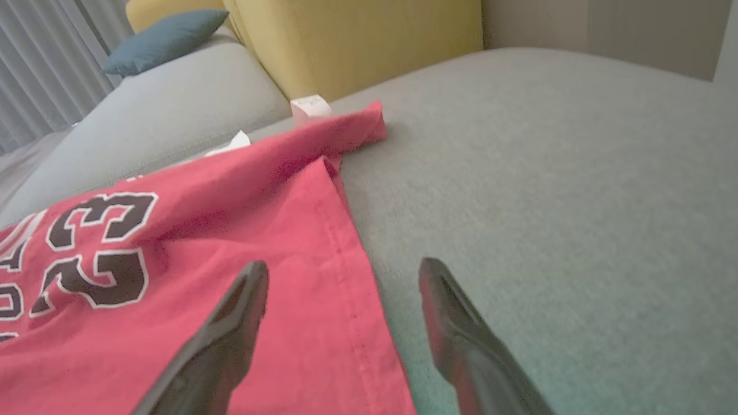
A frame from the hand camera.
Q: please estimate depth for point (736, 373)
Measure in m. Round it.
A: roughly 0.13 metres
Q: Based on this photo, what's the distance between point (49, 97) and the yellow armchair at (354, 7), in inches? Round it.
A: roughly 149 inches
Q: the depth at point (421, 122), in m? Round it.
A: roughly 0.33 metres
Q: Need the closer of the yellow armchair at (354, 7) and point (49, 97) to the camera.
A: the yellow armchair at (354, 7)
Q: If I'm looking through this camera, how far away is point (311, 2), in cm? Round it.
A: roughly 53 centimetres
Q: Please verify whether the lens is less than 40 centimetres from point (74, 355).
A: yes
